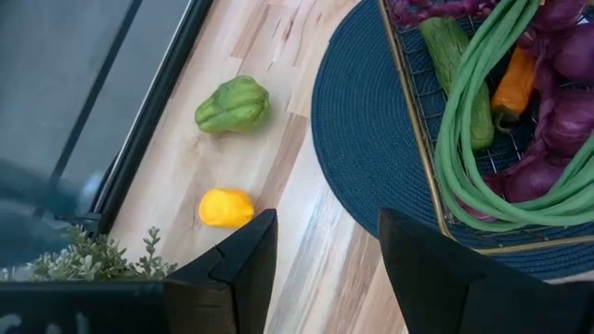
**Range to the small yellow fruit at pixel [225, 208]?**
0.341m

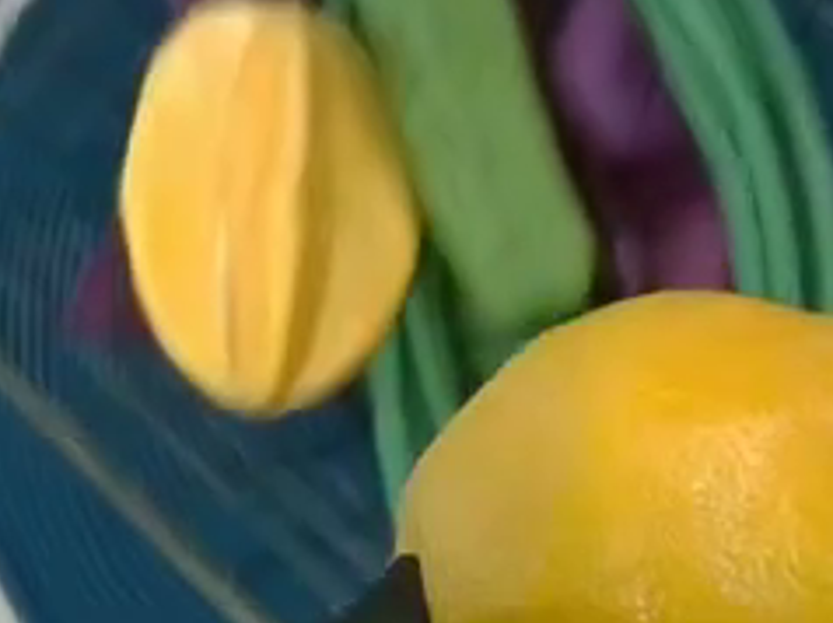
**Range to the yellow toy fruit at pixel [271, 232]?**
0.264m

